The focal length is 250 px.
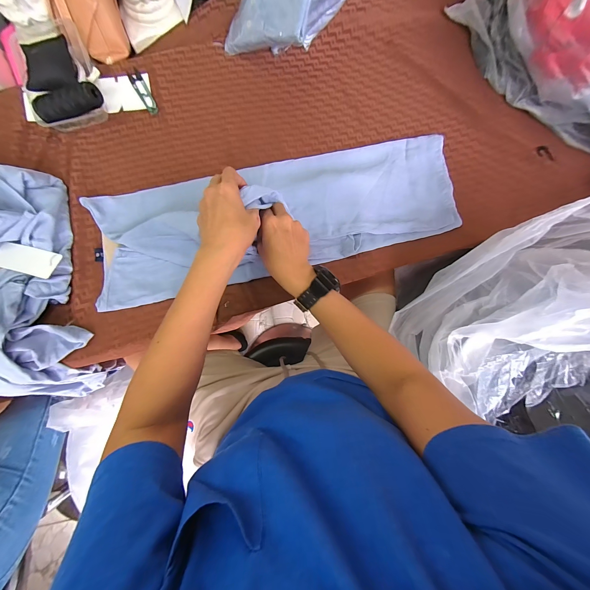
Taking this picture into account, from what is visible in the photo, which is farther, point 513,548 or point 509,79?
point 509,79

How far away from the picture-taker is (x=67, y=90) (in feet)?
1.395

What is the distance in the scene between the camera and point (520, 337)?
0.316m

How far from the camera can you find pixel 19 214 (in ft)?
1.326

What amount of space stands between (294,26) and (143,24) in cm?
35.3

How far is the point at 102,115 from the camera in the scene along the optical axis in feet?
1.587

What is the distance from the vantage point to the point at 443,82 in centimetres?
51.4

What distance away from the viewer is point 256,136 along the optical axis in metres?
0.502

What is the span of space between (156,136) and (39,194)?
22.5cm

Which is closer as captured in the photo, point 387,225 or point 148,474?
point 148,474

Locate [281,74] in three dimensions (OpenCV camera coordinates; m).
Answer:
(-0.027, -0.452, 0.516)

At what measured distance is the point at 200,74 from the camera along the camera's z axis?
50.6cm

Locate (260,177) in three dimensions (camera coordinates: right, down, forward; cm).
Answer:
(-6.4, -21.9, 47.2)

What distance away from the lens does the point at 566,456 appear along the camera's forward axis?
19.0 cm

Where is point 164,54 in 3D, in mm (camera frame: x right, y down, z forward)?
(-259, -480, 502)

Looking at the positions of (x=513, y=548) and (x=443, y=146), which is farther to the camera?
(x=443, y=146)

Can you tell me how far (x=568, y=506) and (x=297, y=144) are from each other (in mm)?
578

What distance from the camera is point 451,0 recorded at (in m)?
0.495

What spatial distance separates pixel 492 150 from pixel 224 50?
57.5cm

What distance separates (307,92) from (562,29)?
396mm

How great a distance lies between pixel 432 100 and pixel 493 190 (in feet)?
0.730

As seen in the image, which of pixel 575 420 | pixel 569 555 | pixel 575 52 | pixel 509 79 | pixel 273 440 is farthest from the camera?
pixel 509 79

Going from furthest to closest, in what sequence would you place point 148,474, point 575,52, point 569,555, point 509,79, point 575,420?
point 509,79 → point 575,52 → point 575,420 → point 148,474 → point 569,555
